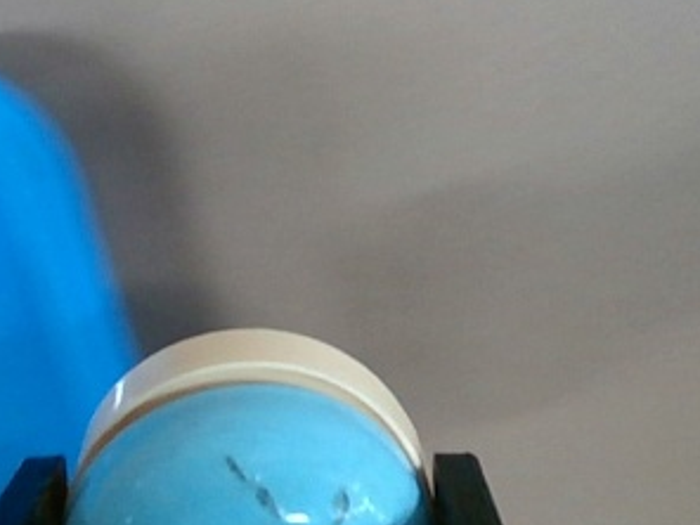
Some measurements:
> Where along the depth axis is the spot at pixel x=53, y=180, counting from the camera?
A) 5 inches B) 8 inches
B
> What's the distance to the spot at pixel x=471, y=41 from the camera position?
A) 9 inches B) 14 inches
A
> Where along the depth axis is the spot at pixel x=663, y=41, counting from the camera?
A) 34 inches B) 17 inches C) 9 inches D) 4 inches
C
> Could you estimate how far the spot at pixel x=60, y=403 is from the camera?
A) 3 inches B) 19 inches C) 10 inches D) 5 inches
C
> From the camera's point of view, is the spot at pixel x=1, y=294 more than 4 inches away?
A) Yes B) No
A
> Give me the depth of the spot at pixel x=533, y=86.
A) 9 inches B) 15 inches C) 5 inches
A
